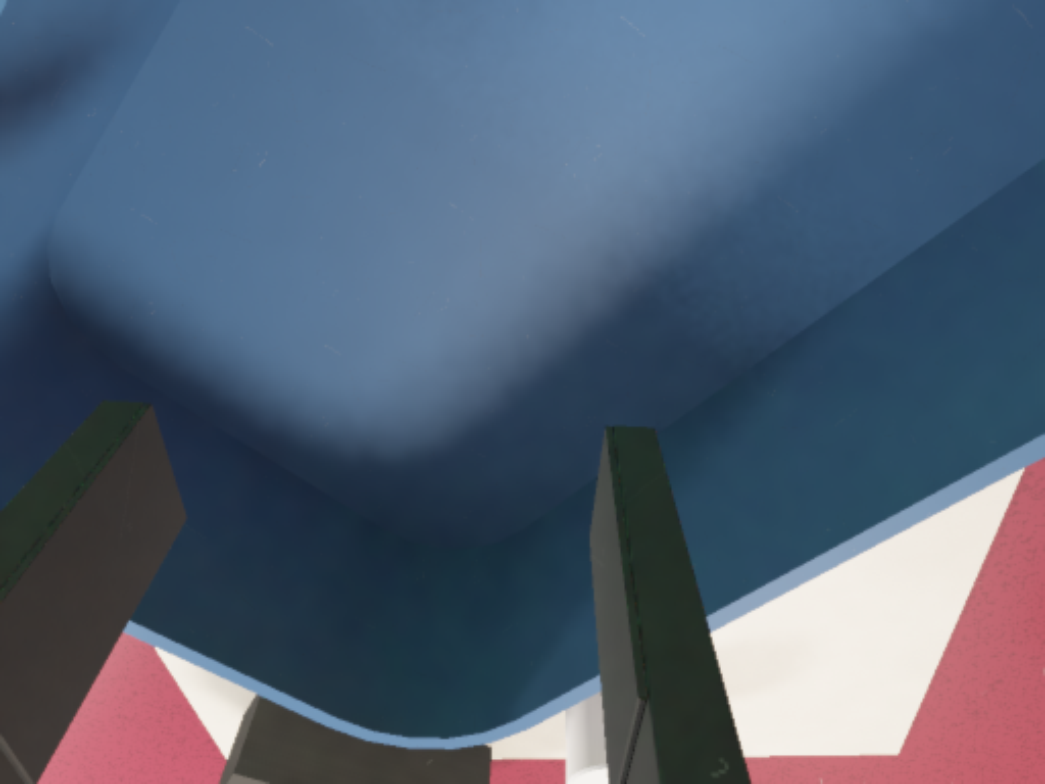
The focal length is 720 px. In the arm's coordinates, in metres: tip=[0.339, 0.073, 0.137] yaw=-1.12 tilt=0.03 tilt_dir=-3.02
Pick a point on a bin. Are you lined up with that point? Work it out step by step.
Bin: pixel (509, 297)
Spot straight below the gripper: (445, 250)
Error right in the image ≈ 0.015 m
Error up in the image ≈ -0.012 m
Image right, in the arm's axes = (cos(yaw), sin(yaw)) = (cos(-1.12), sin(-1.12)) = (0.436, -0.900)
Image up, in the arm's axes = (-sin(yaw), cos(yaw)) = (0.900, 0.436)
Move = error right × image right + error up × image up = 0.015 × (0.436, -0.900) + (-0.012) × (0.900, 0.436) = (-0.004, -0.019) m
New position = tip + move = (0.339, 0.073) + (-0.004, -0.019) = (0.335, 0.054) m
Distance to move = √((-0.004)² + (-0.019)²) = 0.019 m
Lined up (within 0.02 m)? 0.019 < 0.02, so yes
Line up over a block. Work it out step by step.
Block: pixel (337, 756)
Spot straight below the gripper: (445, 250)
Error right in the image ≈ -0.043 m
Error up in the image ≈ -0.206 m
Image right, in the arm's axes = (cos(yaw), sin(yaw)) = (cos(-1.12), sin(-1.12)) = (0.436, -0.900)
Image up, in the arm's axes = (-sin(yaw), cos(yaw)) = (0.900, 0.436)
Move = error right × image right + error up × image up = -0.043 × (0.436, -0.900) + (-0.206) × (0.900, 0.436) = (-0.204, -0.051) m
New position = tip + move = (0.339, 0.073) + (-0.204, -0.051) = (0.135, 0.022) m
Distance to move = √((-0.204)² + (-0.051)²) = 0.210 m
Lined up to begin with (within 0.02 m)? 0.210 ≥ 0.02, so no
